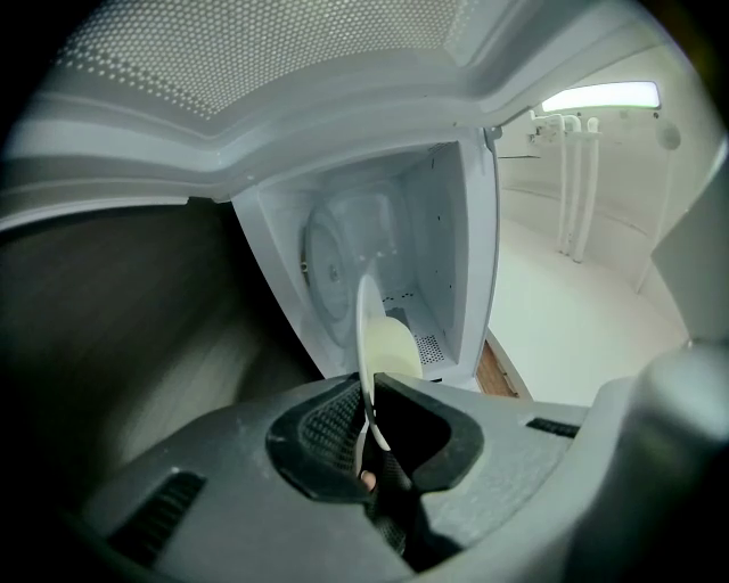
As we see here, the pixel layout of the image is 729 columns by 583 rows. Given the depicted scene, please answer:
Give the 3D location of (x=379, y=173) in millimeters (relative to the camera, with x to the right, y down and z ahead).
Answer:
(26, -220, 289)

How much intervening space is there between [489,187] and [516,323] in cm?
106.9

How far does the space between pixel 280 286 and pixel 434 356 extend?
0.25m

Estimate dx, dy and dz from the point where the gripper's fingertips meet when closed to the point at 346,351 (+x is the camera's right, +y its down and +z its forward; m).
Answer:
(-0.041, 0.052, 0.175)

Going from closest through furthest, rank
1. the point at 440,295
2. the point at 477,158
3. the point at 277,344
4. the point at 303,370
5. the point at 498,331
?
1. the point at 477,158
2. the point at 277,344
3. the point at 303,370
4. the point at 440,295
5. the point at 498,331

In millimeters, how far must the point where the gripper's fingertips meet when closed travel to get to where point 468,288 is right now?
132

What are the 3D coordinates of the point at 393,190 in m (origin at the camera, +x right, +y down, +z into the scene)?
(0.061, -0.220, 0.348)

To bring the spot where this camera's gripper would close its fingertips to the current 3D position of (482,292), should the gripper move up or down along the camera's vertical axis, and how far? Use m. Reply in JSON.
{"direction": "up", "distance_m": 0.051}

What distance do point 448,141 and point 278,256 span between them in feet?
0.60

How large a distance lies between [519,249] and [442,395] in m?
2.08

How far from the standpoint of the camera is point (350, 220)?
1.278 feet

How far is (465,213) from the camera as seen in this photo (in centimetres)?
13.7

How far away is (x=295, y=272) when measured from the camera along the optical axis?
182 millimetres

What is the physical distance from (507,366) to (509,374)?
0.04 m

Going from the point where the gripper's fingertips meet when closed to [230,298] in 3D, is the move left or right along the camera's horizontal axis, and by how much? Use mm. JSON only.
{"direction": "left", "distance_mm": 133}

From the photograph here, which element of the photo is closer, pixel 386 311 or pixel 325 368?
pixel 325 368

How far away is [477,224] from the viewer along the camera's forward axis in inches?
5.43

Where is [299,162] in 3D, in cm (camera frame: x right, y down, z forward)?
(-5.1, -9.7, 10.8)

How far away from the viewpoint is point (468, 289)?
6.75 inches

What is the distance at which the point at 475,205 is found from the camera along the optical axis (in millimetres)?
130

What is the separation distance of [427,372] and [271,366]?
219mm

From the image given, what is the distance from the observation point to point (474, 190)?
4.86 inches

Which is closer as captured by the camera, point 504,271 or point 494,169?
point 494,169

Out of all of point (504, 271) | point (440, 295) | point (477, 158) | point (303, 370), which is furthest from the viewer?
point (504, 271)

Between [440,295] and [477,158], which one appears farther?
[440,295]

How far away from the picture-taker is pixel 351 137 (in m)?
0.09

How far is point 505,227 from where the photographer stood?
1.93 m
